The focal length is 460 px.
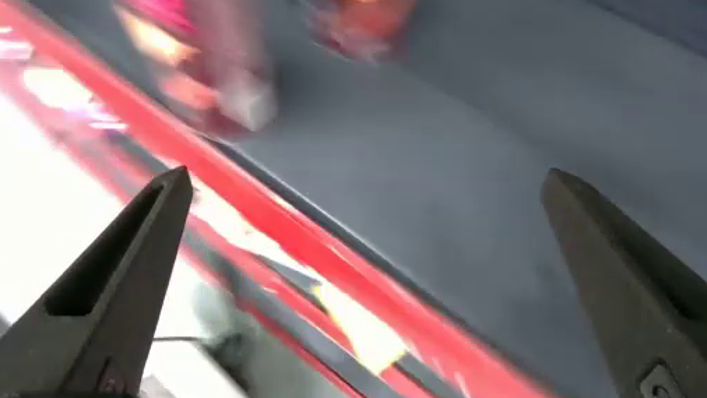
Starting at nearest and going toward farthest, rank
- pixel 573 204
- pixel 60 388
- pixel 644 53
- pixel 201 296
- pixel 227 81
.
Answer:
pixel 60 388
pixel 573 204
pixel 227 81
pixel 644 53
pixel 201 296

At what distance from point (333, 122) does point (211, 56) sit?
11.2cm

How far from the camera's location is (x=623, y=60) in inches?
14.88

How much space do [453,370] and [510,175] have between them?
0.140 meters

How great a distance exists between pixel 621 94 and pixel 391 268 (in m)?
0.234

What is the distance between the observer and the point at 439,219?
1.018ft

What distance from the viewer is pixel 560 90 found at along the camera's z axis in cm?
36.5

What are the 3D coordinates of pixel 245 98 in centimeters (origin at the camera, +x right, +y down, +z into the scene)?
(-7.1, -6.6, 29.7)

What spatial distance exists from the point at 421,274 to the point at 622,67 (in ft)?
0.806

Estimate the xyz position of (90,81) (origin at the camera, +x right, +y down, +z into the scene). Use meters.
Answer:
(-0.217, -0.097, 0.362)

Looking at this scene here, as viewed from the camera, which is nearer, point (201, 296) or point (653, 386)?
point (653, 386)

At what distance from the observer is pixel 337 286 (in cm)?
30.6

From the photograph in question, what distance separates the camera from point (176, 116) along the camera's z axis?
0.337 metres

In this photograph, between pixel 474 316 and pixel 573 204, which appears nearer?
pixel 573 204

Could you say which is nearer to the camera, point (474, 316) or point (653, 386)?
point (653, 386)

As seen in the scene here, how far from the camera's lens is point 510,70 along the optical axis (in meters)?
0.370

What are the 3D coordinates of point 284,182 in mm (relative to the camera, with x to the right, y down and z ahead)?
(-48, -11, 315)

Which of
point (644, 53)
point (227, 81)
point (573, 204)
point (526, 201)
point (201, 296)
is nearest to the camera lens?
point (573, 204)

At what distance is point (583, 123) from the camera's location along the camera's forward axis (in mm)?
352

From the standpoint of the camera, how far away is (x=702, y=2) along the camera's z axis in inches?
13.59

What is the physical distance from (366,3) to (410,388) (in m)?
0.571

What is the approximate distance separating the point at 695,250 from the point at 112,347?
358 millimetres

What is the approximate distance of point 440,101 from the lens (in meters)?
0.353
